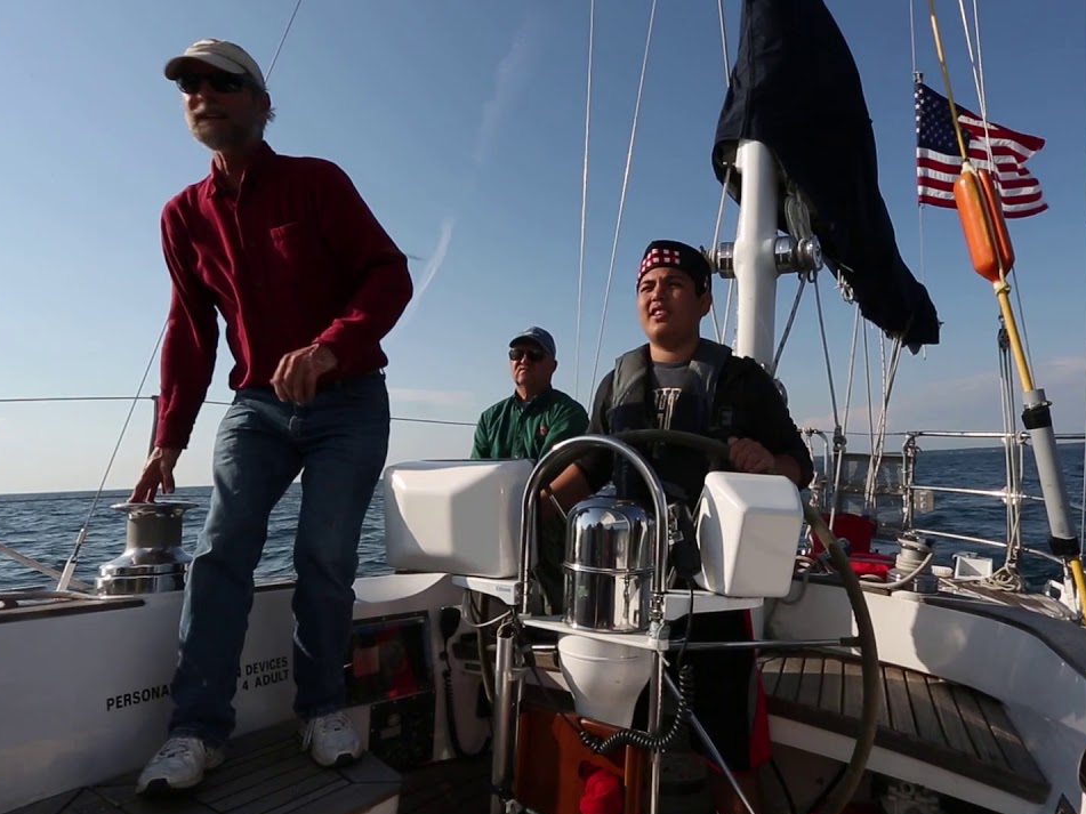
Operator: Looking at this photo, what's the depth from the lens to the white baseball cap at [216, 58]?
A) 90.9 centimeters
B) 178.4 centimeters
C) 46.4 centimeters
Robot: B
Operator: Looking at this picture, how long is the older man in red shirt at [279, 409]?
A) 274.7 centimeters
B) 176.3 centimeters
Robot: B
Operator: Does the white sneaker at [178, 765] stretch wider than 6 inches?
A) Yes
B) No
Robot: B
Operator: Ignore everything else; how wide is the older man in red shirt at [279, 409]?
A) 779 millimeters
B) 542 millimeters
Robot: B
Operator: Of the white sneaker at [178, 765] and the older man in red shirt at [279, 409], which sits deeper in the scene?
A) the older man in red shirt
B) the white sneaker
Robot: A
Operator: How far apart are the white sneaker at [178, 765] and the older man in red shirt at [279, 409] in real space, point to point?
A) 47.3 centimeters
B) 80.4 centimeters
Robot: B
